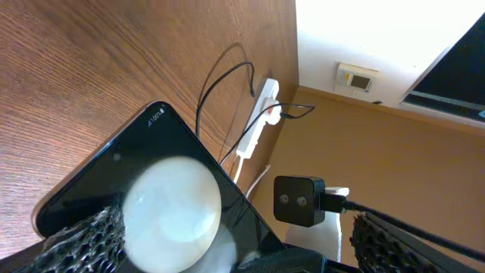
end effector tip to the phone at <155, 137> distance: 5 centimeters.
